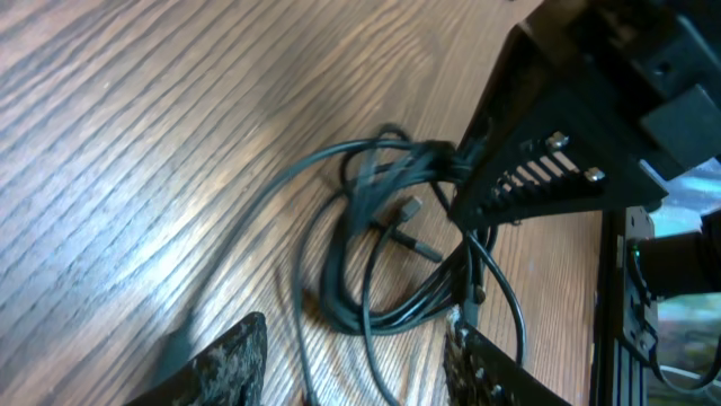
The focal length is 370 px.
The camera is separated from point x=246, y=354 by 77 mm.
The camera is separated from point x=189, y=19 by 212 mm.
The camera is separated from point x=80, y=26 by 178 mm.
